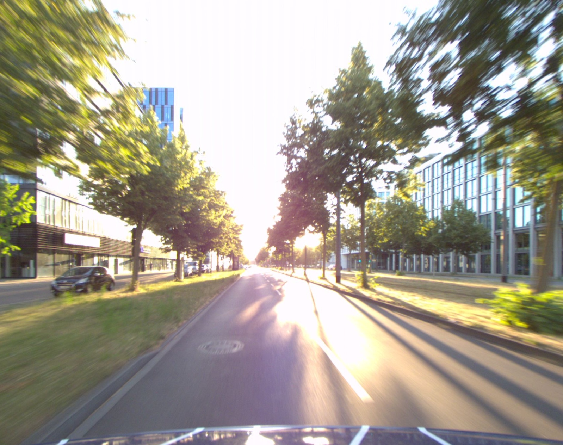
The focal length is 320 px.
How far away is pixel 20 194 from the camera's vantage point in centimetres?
2706

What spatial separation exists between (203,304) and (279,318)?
3461 mm

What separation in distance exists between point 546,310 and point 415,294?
32.2ft

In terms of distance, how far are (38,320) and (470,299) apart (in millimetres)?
15313

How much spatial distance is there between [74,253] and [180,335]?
3235 centimetres

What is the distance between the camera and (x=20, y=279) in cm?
2596

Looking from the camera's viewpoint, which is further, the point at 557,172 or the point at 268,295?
the point at 268,295

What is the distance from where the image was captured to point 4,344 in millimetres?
5496

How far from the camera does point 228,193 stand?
24.8 m

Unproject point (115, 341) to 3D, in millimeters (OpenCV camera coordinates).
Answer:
(-3334, 2357, 5902)

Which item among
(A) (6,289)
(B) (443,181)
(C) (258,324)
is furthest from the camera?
(B) (443,181)

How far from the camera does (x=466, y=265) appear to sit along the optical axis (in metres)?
63.4

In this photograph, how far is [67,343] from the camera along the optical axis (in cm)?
556

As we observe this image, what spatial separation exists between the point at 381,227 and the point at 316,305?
3595 centimetres

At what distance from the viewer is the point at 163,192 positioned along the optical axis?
593 inches

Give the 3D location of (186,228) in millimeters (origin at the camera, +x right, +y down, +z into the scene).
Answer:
(-7186, 520, 23505)

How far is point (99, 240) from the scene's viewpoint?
3646 cm

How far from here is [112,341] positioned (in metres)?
5.22

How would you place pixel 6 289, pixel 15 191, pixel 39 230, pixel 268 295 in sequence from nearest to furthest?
pixel 268 295 < pixel 6 289 < pixel 15 191 < pixel 39 230

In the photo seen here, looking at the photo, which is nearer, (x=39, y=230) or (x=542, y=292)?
(x=542, y=292)

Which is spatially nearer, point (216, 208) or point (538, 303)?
point (538, 303)

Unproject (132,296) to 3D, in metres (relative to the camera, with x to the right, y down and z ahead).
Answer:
(-7.05, 3.46, 14.24)

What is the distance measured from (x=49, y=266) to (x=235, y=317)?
28.5 m
